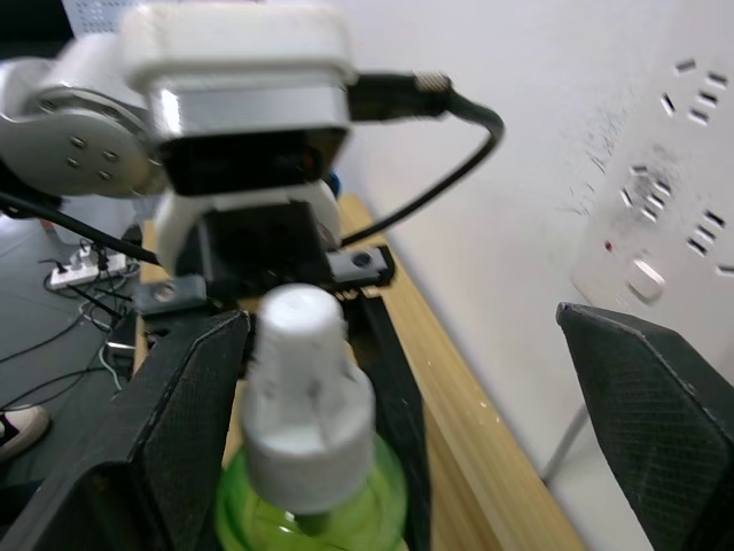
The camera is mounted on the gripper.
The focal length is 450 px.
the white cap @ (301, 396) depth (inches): 4
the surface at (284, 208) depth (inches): 5
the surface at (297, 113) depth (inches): 4
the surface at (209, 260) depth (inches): 5
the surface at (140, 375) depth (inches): 3
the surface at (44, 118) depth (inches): 7
